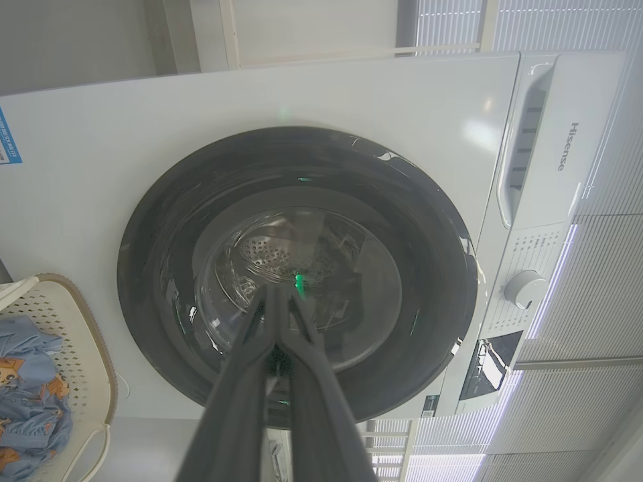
Query: How far from the door seen at (295,268) is the surface at (454,177) in meters? A rough figure will do.
Result: 0.24
Query: Range to the door seen at (295,268) in meters? A rough figure will do.
Result: 0.50
Query: What depth would a depth sensor at the camera report for the dial seen at (523,288) in meters? A rough figure will do.
Result: 0.48
Query: Distance from camera to the surface at (429,369): does it exceed 0.3 m? Return a boolean.
Result: true
Query: the depth at the surface at (5,417) in meters? A rough figure will do.
Result: 0.39
Query: Camera-to-surface at (388,177) range in meters? A rough figure will do.
Result: 0.37
Query: When you look at this picture and think about how far things are from the camera, which would you say is nearer, the surface at (331,304) or the surface at (464,116)?
Result: surface at (464,116)
